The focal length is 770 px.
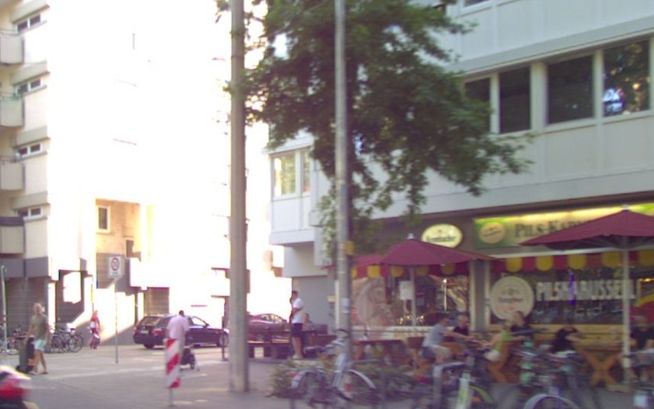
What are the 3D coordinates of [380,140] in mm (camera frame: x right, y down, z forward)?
(890, -1076, 14066)

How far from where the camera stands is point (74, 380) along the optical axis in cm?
526

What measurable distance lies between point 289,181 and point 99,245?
14.7 m

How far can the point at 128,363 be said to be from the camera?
3465 cm

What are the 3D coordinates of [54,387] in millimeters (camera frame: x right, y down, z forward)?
(-1887, 1217, 5011)

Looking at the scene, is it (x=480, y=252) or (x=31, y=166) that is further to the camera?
(x=31, y=166)

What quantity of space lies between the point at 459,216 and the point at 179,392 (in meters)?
7.70

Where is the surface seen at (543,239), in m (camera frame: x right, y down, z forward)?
(4.41, 0.77, 16.76)

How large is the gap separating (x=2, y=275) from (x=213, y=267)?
11.4 m

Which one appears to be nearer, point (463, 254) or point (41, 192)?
point (463, 254)

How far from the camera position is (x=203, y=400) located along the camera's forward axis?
12197 millimetres

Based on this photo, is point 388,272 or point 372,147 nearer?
point 372,147

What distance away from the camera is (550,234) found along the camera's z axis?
13798 mm

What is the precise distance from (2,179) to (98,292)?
20.5 ft

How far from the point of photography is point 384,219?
14.6m

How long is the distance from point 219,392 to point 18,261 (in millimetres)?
21019

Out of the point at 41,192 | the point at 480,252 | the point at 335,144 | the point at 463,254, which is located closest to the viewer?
the point at 335,144

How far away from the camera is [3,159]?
32852 mm

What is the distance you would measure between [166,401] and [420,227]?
27.5ft

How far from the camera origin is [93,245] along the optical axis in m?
32.3

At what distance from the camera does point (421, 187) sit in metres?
17.3

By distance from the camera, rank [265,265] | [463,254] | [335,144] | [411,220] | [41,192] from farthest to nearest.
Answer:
[265,265]
[41,192]
[463,254]
[411,220]
[335,144]

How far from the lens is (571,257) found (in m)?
16.4
